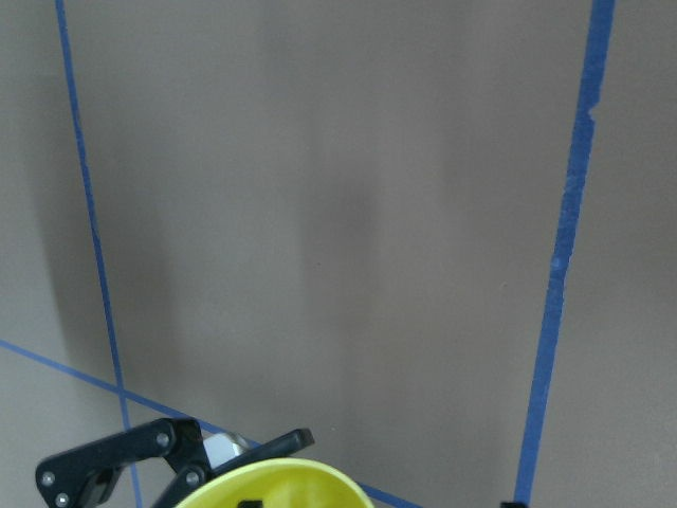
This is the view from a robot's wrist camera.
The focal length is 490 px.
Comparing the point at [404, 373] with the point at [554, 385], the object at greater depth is the point at [404, 373].
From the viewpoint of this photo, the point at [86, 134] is 0.420 m away.
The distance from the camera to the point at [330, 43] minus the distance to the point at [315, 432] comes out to -0.101 m.
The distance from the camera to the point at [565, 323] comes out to 0.278 m.
